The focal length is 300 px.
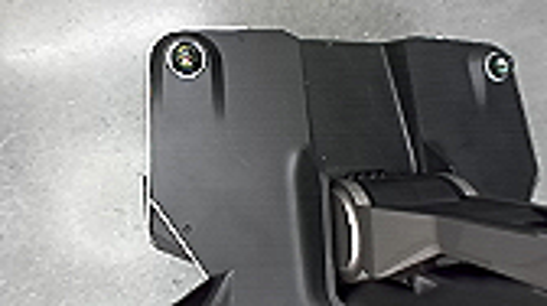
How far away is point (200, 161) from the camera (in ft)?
1.330

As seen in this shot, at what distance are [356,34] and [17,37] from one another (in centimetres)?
81.2

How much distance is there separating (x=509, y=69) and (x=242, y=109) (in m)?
0.489

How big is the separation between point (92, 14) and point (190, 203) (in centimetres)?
57.1

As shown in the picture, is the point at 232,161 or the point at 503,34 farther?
the point at 503,34

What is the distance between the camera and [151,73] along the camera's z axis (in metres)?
0.409

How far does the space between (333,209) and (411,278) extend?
0.367 ft

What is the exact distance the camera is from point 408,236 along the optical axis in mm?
290

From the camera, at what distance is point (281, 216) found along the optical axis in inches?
15.88

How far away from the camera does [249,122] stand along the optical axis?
0.426 m

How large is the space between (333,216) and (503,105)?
16.19 inches

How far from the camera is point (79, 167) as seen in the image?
2.165ft

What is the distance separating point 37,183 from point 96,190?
0.388 feet

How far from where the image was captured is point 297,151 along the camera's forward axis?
1.397ft

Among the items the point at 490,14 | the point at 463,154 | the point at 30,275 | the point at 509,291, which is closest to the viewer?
the point at 509,291

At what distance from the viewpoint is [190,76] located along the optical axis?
16.25 inches

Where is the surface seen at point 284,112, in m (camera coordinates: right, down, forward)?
(0.017, -0.060, 0.437)

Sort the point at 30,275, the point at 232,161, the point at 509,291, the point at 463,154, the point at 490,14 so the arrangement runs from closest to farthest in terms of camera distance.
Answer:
the point at 509,291 < the point at 232,161 < the point at 463,154 < the point at 30,275 < the point at 490,14

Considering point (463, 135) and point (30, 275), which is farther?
point (30, 275)

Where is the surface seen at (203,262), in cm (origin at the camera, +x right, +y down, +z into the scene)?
(-9.0, 14.0, 37.9)

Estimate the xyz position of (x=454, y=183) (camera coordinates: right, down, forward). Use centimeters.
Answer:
(23.4, 4.0, 38.2)

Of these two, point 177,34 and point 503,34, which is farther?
point 503,34

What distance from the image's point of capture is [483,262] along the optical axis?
0.236m
